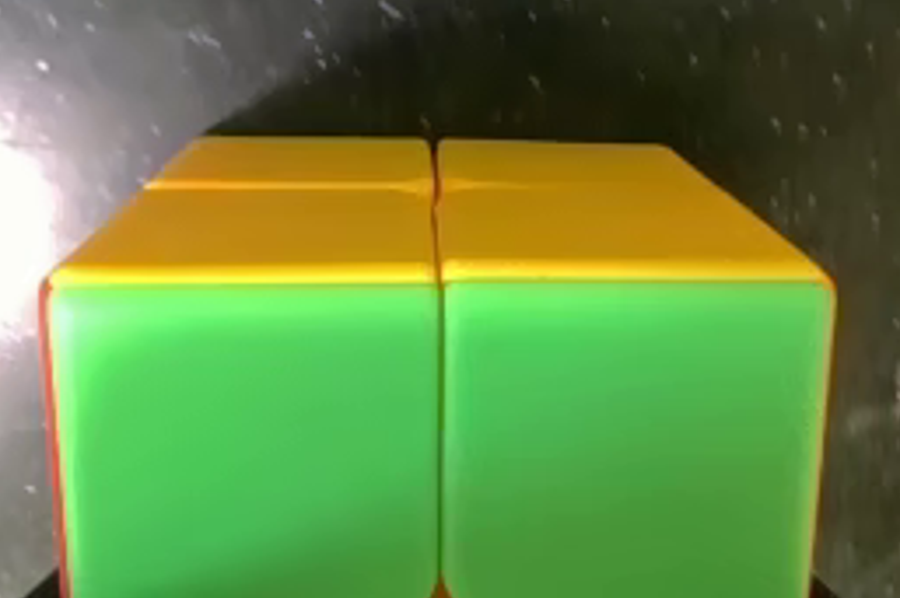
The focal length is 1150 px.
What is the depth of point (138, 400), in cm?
7.3
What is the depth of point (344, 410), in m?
0.07
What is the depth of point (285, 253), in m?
0.08
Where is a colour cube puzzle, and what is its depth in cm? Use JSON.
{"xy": [439, 361], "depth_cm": 7.3}
